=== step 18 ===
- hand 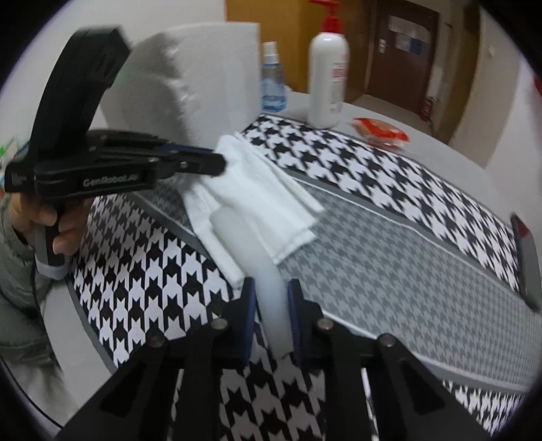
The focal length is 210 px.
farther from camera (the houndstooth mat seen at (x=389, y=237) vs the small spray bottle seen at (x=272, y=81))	the small spray bottle
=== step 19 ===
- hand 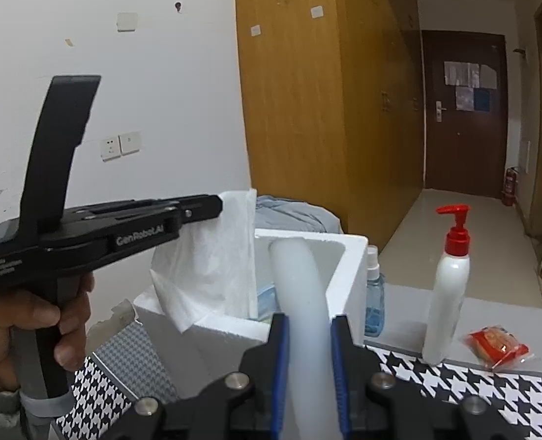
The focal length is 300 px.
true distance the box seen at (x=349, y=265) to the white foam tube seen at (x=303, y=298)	14.8 centimetres
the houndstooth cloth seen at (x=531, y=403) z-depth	19.6 centimetres
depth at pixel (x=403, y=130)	227.2 centimetres
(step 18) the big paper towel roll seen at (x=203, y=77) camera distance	15.4 centimetres
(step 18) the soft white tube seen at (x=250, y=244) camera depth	13.8 centimetres
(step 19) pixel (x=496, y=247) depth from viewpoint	190.1 centimetres
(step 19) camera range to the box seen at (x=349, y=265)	25.9 centimetres
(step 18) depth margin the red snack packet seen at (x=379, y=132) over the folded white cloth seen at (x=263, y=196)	6.3 centimetres
